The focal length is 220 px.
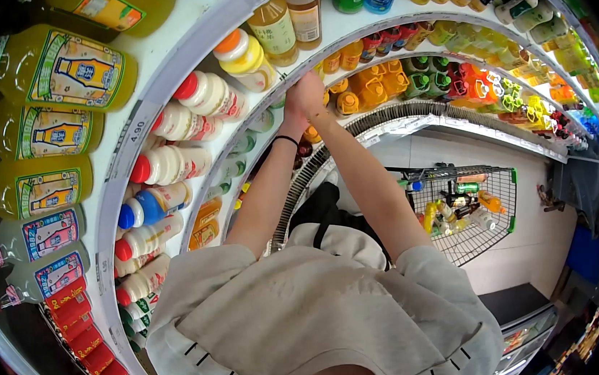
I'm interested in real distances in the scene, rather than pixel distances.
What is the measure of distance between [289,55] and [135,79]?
0.945 ft

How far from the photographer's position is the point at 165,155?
30.0 centimetres

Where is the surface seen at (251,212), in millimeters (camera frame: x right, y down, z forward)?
(-95, 49, 429)

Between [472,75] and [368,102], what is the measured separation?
0.596 m

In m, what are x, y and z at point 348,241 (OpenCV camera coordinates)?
(0.133, 0.144, 0.574)

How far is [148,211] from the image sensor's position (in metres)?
0.315

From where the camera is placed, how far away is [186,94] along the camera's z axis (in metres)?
0.241

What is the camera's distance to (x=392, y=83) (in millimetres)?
786

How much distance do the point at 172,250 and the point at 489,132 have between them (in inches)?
66.53

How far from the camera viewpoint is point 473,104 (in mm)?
859

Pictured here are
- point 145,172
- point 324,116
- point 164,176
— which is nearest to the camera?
point 145,172

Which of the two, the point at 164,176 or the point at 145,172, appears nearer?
the point at 145,172

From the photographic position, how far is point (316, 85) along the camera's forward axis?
458mm

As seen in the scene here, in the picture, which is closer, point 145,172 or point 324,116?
point 145,172

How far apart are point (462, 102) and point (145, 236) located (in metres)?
1.428

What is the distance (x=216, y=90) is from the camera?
282 mm

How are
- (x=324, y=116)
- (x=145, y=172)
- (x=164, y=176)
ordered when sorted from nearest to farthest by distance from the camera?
1. (x=145, y=172)
2. (x=164, y=176)
3. (x=324, y=116)

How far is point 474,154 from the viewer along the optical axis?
4.518ft

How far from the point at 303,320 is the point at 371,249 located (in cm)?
38.2

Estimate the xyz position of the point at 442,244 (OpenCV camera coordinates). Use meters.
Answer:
(0.798, 0.317, 1.021)

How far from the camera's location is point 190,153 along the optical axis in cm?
36.3

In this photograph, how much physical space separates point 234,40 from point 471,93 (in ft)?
3.488
